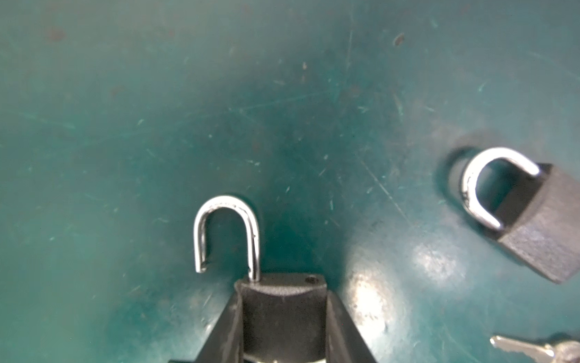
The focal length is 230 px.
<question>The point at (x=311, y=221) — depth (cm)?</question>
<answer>Roughly 9.7 cm.</answer>
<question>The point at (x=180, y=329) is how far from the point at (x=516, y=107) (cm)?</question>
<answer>About 16.1 cm.</answer>
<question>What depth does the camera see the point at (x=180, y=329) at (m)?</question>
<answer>Approximately 0.104 m.</answer>
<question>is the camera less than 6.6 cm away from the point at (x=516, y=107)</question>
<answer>No.</answer>
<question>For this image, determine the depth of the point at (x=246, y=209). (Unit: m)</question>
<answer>0.096 m or so.</answer>
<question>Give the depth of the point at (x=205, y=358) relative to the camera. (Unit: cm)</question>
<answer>Somewhere near 6.7 cm.</answer>
